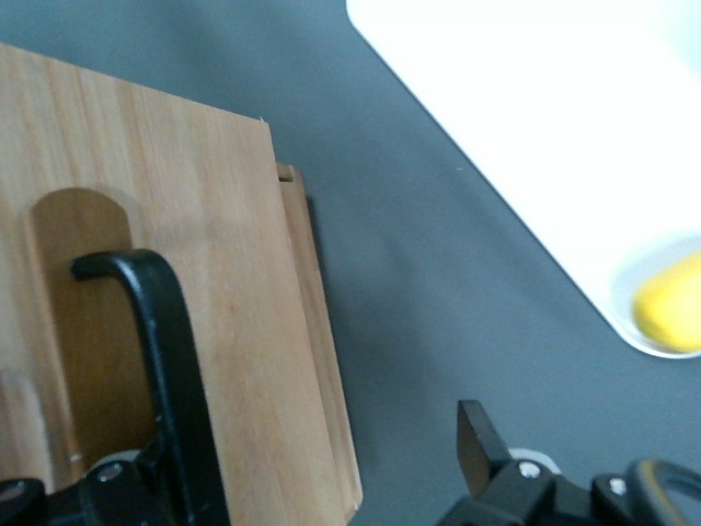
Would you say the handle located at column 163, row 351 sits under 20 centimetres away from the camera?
Yes.
